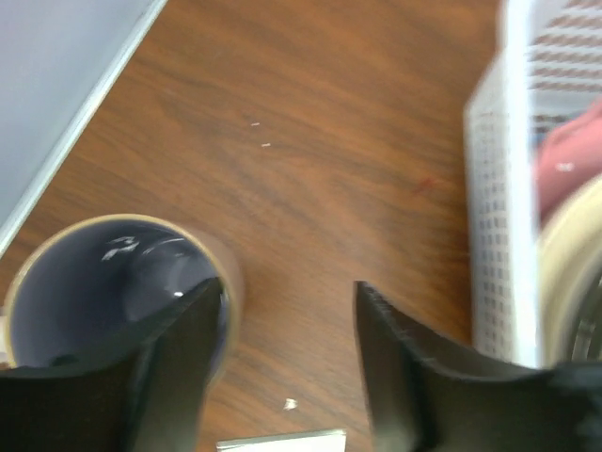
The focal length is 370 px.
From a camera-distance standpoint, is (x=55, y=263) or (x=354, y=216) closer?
(x=55, y=263)

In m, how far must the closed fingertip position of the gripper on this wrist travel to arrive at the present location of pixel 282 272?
0.117

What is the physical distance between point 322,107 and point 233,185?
8.8 cm

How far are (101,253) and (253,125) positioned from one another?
0.451 ft

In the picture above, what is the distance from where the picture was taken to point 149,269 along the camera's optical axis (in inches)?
9.80

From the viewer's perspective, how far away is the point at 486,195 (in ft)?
0.767

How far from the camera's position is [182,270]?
9.99 inches

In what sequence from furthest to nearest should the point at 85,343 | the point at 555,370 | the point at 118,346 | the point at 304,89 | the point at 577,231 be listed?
the point at 304,89 → the point at 577,231 → the point at 85,343 → the point at 118,346 → the point at 555,370

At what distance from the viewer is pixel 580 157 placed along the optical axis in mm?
248

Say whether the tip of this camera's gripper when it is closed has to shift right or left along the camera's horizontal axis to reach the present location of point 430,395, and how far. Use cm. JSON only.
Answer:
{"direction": "right", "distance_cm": 2.8}

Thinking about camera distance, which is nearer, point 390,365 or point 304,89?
point 390,365

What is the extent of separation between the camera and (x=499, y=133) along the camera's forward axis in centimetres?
19.9

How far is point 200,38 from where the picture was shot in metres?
0.266

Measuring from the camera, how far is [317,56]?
27.6 centimetres

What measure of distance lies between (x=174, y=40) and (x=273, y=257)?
173mm

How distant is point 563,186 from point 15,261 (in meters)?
0.372

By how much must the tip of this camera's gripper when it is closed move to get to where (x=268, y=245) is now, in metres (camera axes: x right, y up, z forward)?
(-0.020, 0.013, 0.116)

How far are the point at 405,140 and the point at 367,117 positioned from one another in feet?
0.114

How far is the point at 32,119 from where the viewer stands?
0.232 metres

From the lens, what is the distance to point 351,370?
0.267 m

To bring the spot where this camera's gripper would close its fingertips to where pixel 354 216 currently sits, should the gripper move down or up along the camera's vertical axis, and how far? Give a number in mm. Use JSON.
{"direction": "up", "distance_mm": 34}

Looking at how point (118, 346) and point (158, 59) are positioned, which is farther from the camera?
point (158, 59)

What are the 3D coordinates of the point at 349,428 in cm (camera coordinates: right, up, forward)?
(3.1, -14.5, 26.5)

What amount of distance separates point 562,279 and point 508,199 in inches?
2.56

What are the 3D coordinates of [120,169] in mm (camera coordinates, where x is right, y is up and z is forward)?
(-130, 42, 255)

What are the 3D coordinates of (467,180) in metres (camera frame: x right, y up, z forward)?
(0.125, 0.038, 0.286)

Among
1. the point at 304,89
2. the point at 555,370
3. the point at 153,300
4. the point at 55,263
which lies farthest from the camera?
the point at 304,89
